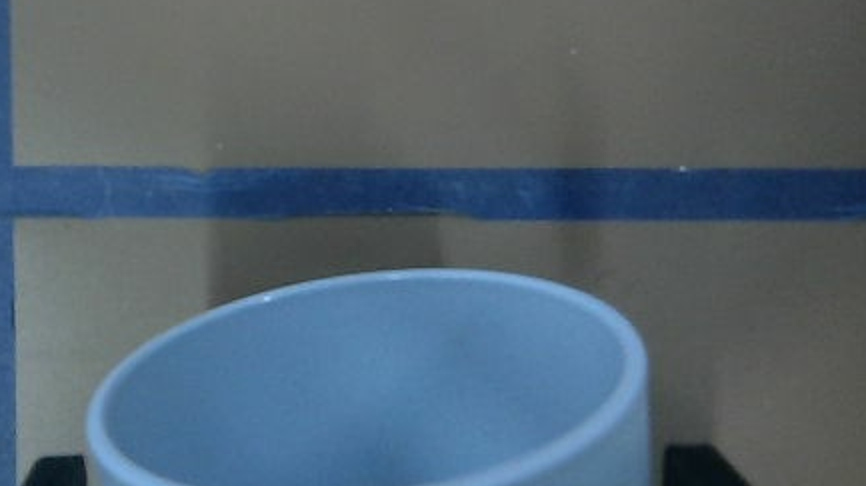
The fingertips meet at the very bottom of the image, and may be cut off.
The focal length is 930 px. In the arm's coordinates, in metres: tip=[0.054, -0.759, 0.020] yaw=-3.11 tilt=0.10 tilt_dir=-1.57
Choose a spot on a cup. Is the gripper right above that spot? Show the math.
Cup: at (371, 443)
Spot straight below the gripper: (369, 471)
Gap right in the picture: about 0.001 m
Gap up in the picture: about 0.002 m
Picture right, in the arm's axes = (cos(yaw), sin(yaw)) = (cos(-3.11), sin(-3.11)) = (-1.000, -0.032)
Picture up, in the arm's axes = (-sin(yaw), cos(yaw)) = (0.032, -1.000)
Move = gap right * picture right + gap up * picture up = 0.001 * (-1.000, -0.032) + 0.002 * (0.032, -1.000) = (-0.001, -0.002) m
Target = tip + move = (0.054, -0.759) + (-0.001, -0.002) = (0.053, -0.761) m
Distance to move = sqrt((-0.001)^2 + (-0.002)^2) = 0.002 m
Lined up (within 0.02 m)? 0.002 < 0.02, so yes
